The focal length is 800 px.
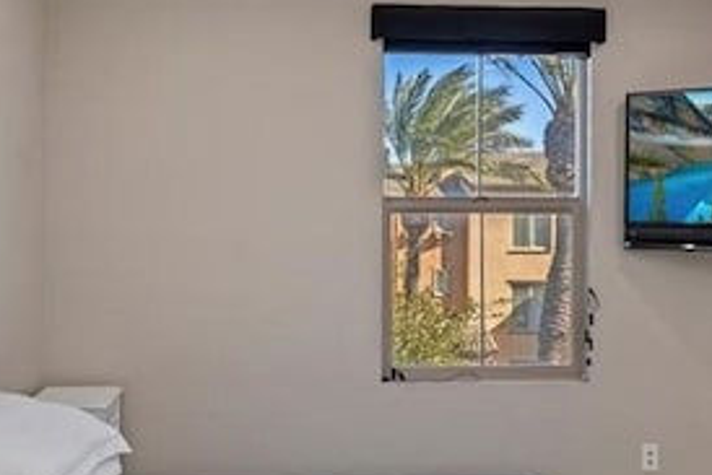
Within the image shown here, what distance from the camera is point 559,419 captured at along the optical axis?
3.73 metres

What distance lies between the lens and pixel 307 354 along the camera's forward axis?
3608mm

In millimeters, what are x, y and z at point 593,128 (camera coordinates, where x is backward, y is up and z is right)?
(-3714, 505, 1077)

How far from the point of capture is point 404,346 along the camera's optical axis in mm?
3725

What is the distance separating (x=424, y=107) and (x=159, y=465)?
78.7 inches

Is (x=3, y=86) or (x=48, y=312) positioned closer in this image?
(x=3, y=86)

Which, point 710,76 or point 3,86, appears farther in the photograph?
point 710,76

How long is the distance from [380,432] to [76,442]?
164cm

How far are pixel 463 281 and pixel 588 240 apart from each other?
59 centimetres

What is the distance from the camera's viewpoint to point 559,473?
147 inches

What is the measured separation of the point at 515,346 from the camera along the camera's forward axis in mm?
3796

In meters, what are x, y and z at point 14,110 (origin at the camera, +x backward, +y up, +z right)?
(-3.09, 0.51, -1.36)

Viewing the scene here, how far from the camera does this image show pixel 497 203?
3768 millimetres

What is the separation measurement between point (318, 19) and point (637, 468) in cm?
248

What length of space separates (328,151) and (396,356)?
38.6 inches

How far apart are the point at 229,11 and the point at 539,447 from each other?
240cm

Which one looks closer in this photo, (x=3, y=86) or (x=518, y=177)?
(x=3, y=86)

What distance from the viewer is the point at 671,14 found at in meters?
3.72

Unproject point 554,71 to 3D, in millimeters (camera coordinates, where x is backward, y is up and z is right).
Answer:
(-3758, 780, 917)

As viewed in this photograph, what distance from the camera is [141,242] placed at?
11.6ft

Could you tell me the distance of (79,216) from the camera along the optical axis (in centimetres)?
351
